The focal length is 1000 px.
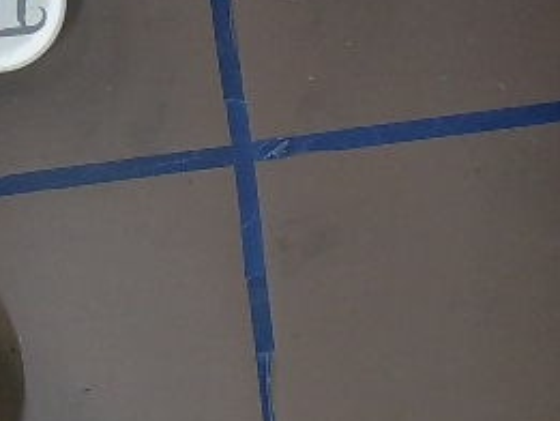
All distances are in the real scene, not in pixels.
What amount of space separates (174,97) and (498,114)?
158mm

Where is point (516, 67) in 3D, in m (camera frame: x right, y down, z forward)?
(0.113, -0.069, 0.491)

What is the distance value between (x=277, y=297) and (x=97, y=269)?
0.299ft

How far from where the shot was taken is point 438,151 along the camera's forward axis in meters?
0.495

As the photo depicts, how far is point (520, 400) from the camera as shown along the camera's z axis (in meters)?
0.518

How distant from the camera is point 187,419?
1.666ft

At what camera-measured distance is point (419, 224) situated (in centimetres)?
50.0

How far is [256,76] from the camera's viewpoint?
483 millimetres

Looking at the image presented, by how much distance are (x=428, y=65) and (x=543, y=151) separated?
0.072 metres

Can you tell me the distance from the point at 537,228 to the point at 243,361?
16.1cm

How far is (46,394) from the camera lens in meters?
0.501

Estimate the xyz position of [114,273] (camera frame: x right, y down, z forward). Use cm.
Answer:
(-8.2, 3.2, 49.4)

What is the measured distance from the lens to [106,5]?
1.554 ft

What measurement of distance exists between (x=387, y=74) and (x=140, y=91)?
11.9 cm

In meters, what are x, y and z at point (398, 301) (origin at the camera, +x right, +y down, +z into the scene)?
(0.059, 0.046, 0.505)

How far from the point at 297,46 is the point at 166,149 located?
8.0 centimetres

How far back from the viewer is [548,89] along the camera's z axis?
19.44 inches

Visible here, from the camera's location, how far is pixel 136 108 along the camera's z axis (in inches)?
18.97
